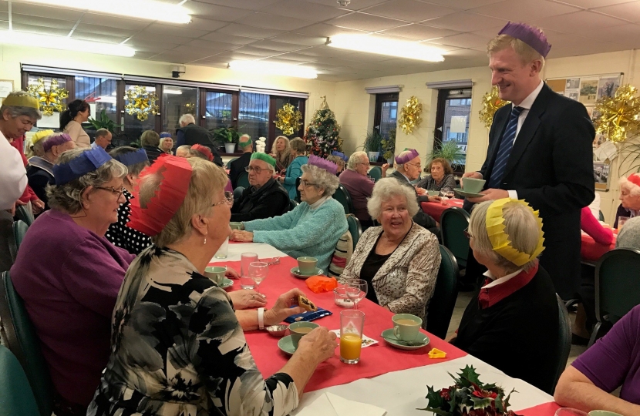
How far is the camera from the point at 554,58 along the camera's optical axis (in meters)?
6.91

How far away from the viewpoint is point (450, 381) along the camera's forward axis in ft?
4.81

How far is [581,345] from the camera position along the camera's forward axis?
3.78 meters

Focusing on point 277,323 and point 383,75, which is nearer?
point 277,323

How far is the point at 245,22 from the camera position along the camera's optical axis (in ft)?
19.0

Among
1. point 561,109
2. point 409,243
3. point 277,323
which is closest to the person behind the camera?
point 277,323

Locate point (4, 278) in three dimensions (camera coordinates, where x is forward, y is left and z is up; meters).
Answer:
(1.53, 1.02, -0.23)

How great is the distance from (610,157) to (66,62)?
9.09 metres

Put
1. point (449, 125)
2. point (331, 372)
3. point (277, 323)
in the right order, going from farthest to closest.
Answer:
1. point (449, 125)
2. point (277, 323)
3. point (331, 372)

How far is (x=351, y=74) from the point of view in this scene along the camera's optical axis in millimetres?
9930

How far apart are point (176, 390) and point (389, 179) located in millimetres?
1894

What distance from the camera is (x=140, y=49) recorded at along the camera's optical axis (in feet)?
26.9

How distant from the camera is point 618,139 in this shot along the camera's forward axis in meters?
6.04

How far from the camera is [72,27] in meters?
6.68

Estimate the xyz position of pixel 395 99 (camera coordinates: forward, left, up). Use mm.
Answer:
(10047, -1604, 2288)

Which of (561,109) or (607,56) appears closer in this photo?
(561,109)

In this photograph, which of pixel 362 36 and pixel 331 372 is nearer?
pixel 331 372

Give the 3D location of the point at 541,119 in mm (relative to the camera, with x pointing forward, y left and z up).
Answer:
(2188, -1019, 410)

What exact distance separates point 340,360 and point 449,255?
3.42 ft

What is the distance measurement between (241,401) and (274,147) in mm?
7318

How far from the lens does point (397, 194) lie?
267 cm

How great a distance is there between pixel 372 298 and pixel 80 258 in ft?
5.16

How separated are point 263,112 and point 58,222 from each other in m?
9.68
